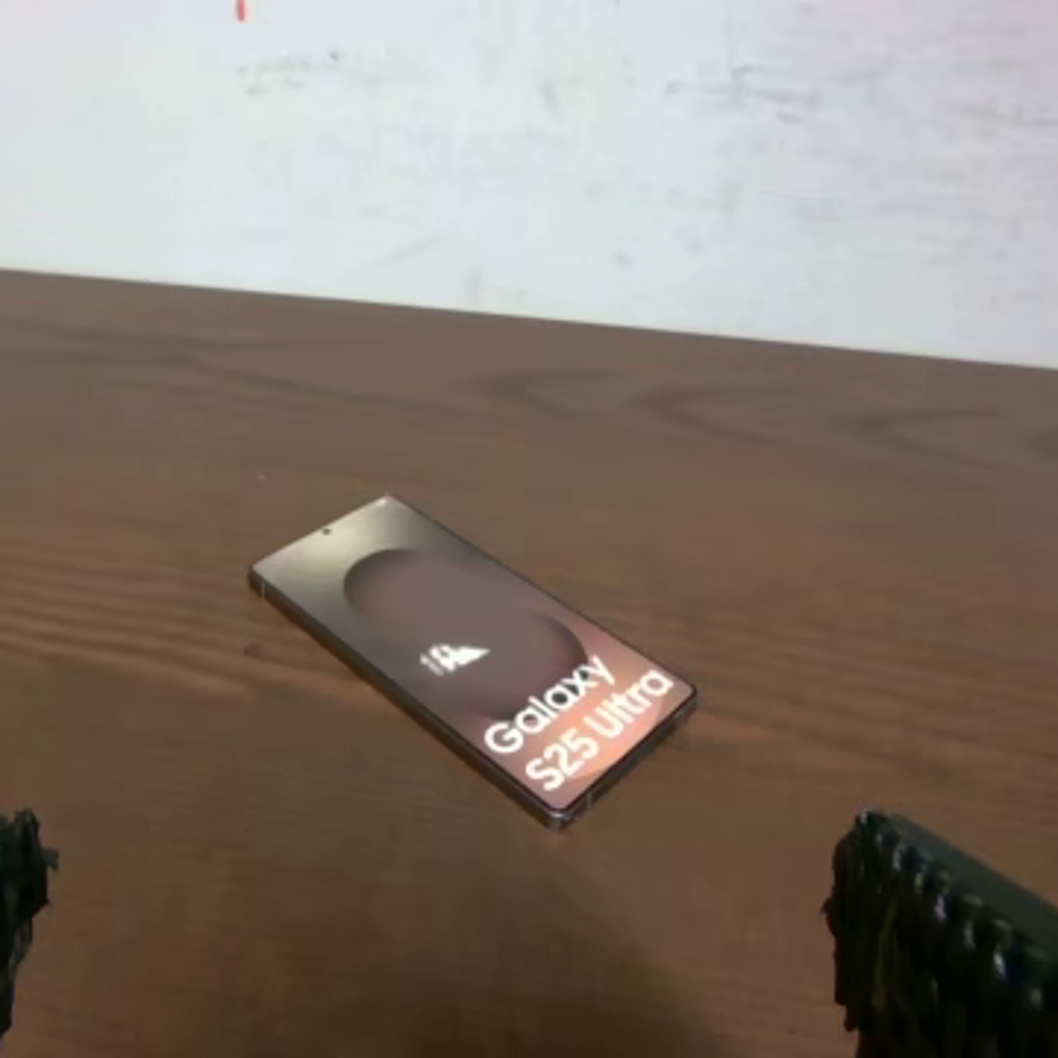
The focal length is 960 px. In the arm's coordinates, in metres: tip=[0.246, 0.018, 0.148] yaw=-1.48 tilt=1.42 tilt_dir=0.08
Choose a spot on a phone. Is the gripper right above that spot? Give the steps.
Phone: pixel (521, 680)
Where the gripper would land: below the image
Offset right in the image ≈ 0.036 m
Offset up in the image ≈ 0.183 m
Image right, in the arm's axes = (cos(yaw), sin(yaw)) = (cos(-1.48), sin(-1.48)) = (0.091, -0.996)
Image up, in the arm's axes = (-sin(yaw), cos(yaw)) = (0.996, 0.091)
Move = offset right × image right + offset up × image up = 0.036 × (0.091, -0.996) + 0.183 × (0.996, 0.091) = (0.186, -0.019) m
Goal = tip + move = (0.246, 0.018) + (0.186, -0.019) = (0.432, -0.001) m
Distance to move = √(0.186² + (-0.019)²) = 0.187 m
Lined up (within 0.02 m)? 0.187 ≥ 0.02, so no
